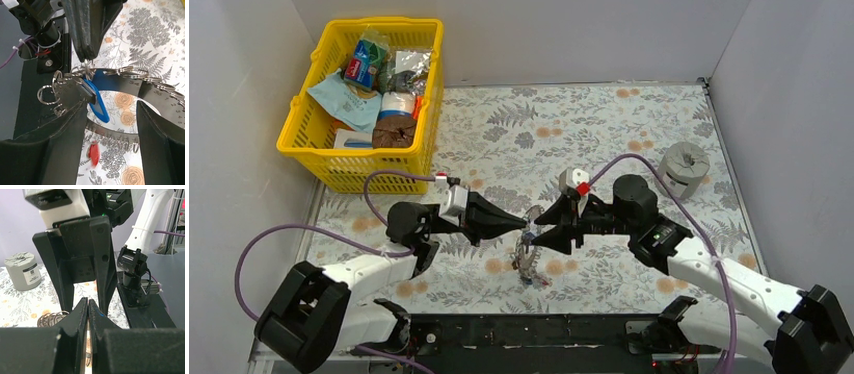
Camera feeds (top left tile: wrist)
Can you see whether the red-headed key at pixel <93, 151> or the blue-headed key at pixel <98, 103> is farther from the camera?
The red-headed key
What gripper opening do I need for the red-headed key at pixel <93, 151> (centimetres)?
2.3 centimeters
What is the true length of the red-headed key at pixel <93, 151>, not its size in pixels (centimetres)?
3.8 centimeters
